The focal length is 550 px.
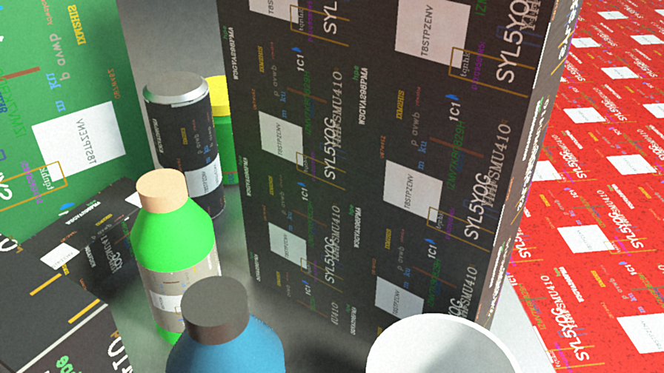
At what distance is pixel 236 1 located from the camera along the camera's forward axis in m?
0.314

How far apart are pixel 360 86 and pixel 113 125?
0.294 m

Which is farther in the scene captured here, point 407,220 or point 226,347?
point 407,220

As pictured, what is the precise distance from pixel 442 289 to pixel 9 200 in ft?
1.205

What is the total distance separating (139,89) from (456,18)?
0.579m

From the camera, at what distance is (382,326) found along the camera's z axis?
391 mm

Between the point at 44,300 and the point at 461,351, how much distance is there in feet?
0.744

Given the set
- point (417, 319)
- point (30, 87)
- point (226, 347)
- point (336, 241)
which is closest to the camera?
point (226, 347)

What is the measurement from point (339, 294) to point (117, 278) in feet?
0.637

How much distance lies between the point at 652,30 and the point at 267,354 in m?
2.807

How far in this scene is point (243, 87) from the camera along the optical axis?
0.348m

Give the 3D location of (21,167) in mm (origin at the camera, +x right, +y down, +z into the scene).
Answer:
(-258, -16, 460)

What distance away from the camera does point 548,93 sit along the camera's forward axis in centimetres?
27.0

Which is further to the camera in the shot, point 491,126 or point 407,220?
point 407,220

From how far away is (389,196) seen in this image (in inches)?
12.65

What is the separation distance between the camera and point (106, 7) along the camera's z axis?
444 mm

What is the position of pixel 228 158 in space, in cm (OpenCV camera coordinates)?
(-10.1, -2.8, 53.9)

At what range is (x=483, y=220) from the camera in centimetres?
29.0

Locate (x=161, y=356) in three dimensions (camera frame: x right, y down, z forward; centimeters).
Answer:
(-12.4, 12.4, 40.2)

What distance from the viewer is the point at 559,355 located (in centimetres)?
113.4

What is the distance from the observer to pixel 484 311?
35.1 centimetres

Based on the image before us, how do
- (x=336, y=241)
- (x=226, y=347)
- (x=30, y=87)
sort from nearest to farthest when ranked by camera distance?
(x=226, y=347) < (x=336, y=241) < (x=30, y=87)
